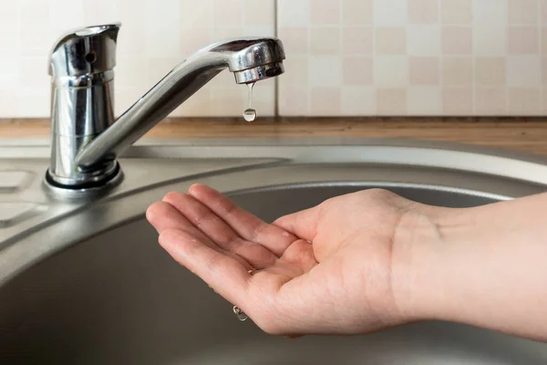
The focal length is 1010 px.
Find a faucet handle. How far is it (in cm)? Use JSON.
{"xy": [85, 51], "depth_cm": 63.8}
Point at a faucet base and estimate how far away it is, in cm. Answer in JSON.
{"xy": [84, 186], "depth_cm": 68.2}
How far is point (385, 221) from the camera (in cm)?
57.7
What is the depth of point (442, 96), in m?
0.839
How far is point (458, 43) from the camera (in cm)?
83.1
